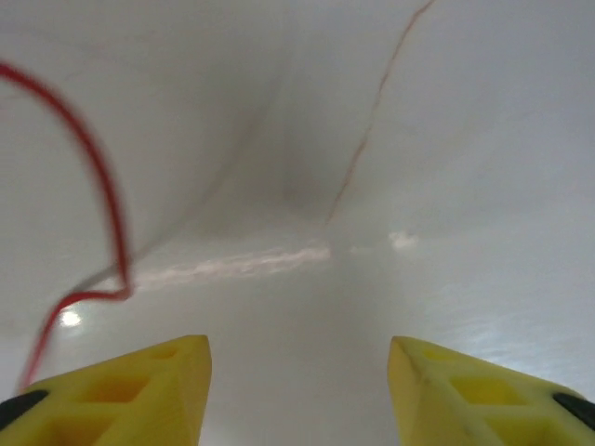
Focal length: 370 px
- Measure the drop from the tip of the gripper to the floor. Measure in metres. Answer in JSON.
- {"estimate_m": 0.034}
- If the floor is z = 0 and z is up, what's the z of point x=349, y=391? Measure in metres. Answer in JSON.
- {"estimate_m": 0.000}
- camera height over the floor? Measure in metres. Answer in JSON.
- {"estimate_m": 0.107}
